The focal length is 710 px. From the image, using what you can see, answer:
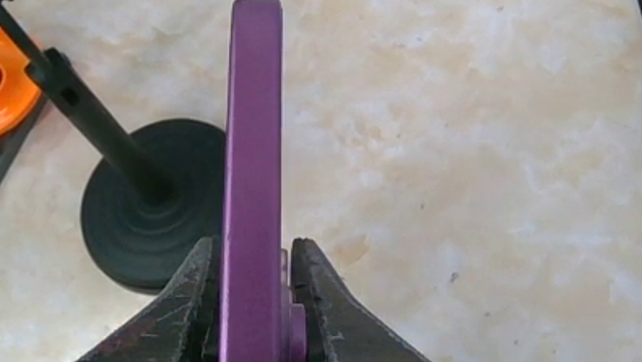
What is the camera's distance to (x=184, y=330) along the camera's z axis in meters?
0.093

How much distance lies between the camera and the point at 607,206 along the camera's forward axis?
382 millimetres

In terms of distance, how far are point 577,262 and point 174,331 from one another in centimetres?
31.9

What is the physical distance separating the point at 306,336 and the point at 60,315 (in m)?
0.357

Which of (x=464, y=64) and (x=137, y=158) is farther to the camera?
(x=464, y=64)

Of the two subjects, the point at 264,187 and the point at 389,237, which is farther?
the point at 389,237

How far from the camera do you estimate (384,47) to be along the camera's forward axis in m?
0.454

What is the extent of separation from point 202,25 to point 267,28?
15.98 inches

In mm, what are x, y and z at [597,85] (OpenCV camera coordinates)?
(159, -56, 414)

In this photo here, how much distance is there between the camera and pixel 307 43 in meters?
0.468

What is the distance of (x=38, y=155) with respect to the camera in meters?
0.470

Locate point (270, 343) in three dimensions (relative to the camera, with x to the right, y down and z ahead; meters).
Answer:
(-0.006, 0.020, 0.088)

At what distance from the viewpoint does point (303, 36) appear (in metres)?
0.472

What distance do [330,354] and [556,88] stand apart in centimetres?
36.7

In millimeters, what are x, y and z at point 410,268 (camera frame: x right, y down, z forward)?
(48, 47, 387)

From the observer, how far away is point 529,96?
16.52 inches

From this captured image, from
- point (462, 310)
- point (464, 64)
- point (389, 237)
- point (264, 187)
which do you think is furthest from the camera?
point (464, 64)

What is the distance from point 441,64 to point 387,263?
0.134 m

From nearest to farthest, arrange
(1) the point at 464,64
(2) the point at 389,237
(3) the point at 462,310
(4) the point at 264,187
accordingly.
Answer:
(4) the point at 264,187
(3) the point at 462,310
(2) the point at 389,237
(1) the point at 464,64

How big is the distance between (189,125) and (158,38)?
0.296 feet

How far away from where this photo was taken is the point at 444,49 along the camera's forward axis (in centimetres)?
44.6

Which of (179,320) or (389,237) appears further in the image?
(389,237)

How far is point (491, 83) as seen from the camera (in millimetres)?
428
